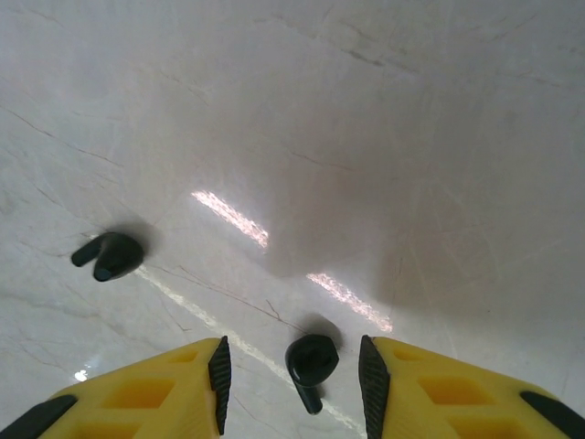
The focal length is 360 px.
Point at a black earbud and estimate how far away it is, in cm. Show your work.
Pixel: (312, 357)
Edge pixels: (293, 382), (337, 362)
Span in pixels = √((337 - 293)² + (382 - 362)²) = 48 px
Physical span ≈ 1.5 cm
Distance from the camera = focal length · physical span / span in pixels = 360 · 1.5 / 48 = 11.2 cm
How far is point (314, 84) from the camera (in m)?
0.087
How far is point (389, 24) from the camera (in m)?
0.078
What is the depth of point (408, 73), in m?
0.080
